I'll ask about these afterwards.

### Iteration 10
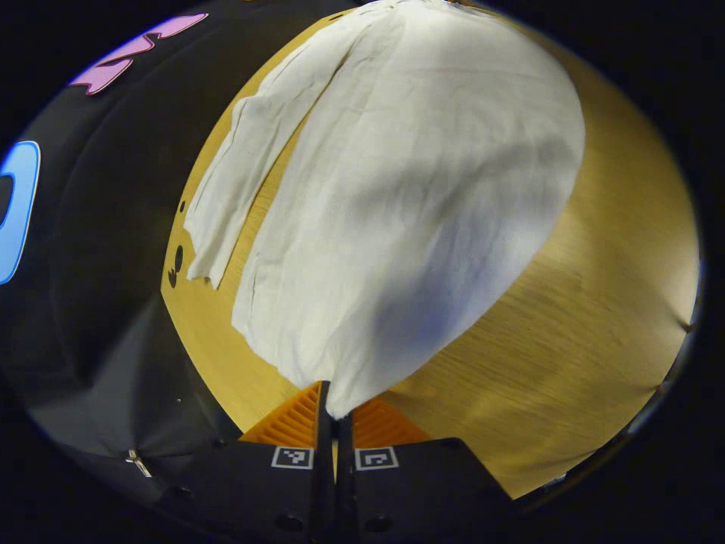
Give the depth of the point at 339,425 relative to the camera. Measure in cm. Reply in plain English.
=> The point at 339,425 is at a depth of 8.9 cm.
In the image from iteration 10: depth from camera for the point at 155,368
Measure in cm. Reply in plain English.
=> The z-distance from the camera to the point at 155,368 is 39.9 cm.

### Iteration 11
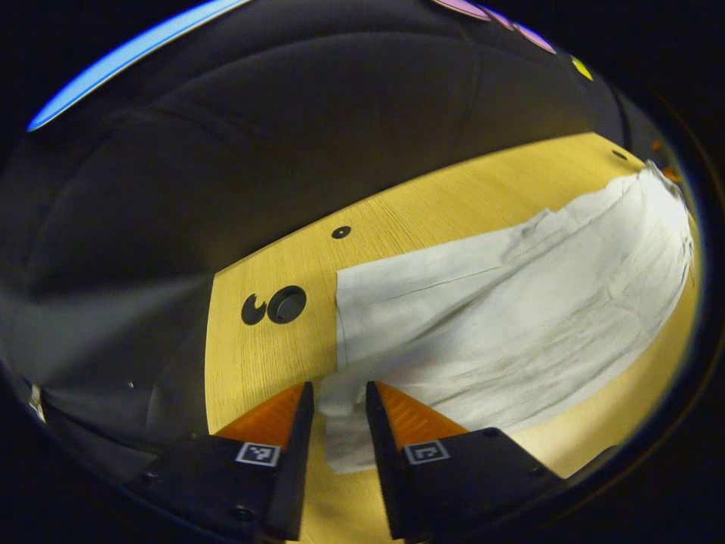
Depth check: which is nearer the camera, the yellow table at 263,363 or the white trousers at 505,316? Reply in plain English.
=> In the depth comparison of the yellow table at 263,363 and the white trousers at 505,316, the closer one is the white trousers.
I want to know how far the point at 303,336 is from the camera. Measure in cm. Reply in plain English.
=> The z-distance from the camera to the point at 303,336 is 24.5 cm.
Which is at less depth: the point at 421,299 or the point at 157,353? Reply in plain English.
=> Between the point at 421,299 and the point at 157,353, the lens is nearest to the point at 421,299.
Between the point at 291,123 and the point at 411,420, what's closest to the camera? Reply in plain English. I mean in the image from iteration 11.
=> Between the point at 411,420 and the point at 291,123, the nearer to the camera turns out to be the point at 411,420.
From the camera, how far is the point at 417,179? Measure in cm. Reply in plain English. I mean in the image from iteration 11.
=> The point at 417,179 has a depth from the camera of 35.7 cm.

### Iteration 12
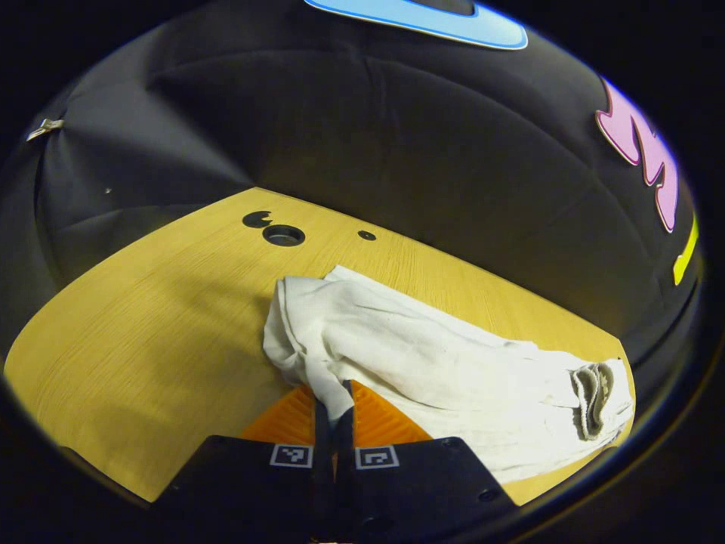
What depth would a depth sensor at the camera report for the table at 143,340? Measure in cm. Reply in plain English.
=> The camera sees the table at 143,340 at a depth of 11.3 cm.
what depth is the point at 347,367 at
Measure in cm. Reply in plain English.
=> Measured from the camera, the point at 347,367 is 15.1 cm away.
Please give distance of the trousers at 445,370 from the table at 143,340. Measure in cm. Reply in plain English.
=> The Euclidean distance from the trousers at 445,370 to the table at 143,340 measures 23.5 cm.

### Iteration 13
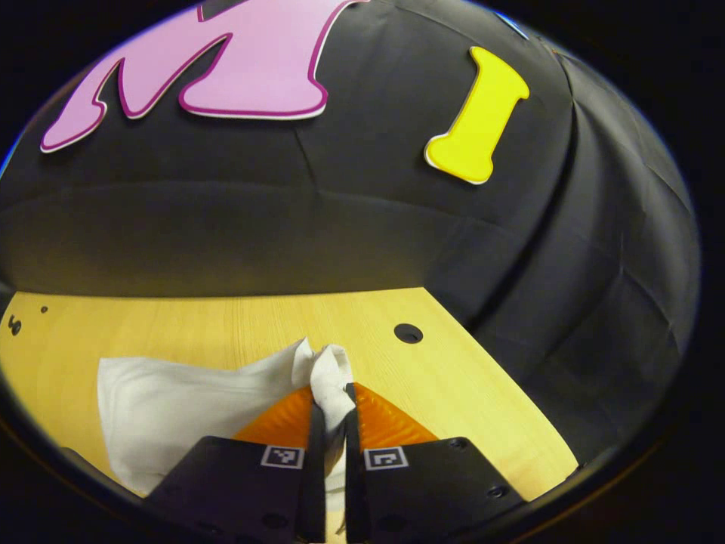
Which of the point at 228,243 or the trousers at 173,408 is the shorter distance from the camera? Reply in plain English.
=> In this photo, of the point at 228,243 and the trousers at 173,408, the one closer to the camera is the trousers at 173,408.
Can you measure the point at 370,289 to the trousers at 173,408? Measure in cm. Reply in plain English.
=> The trousers at 173,408 lie at a distance from the point at 370,289 of about 40.8 cm.
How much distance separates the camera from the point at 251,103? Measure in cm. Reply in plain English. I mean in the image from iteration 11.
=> The photo places the point at 251,103 at a depth of 15.0 cm.
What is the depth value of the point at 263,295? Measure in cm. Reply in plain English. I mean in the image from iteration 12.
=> The distance between the lens and the point at 263,295 is 20.3 cm.
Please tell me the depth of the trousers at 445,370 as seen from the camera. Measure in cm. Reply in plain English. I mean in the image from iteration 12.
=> Relative to the camera, the trousers at 445,370 sit at a depth of 17.2 cm.
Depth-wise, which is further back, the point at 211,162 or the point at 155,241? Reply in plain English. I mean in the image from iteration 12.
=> Of the point at 211,162 and the point at 155,241, the one with the larger depth is the point at 211,162.
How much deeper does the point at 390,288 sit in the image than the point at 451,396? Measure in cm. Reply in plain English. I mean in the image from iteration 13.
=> Depth-wise, the point at 390,288 exceeds the point at 451,396 by 21.0 cm.
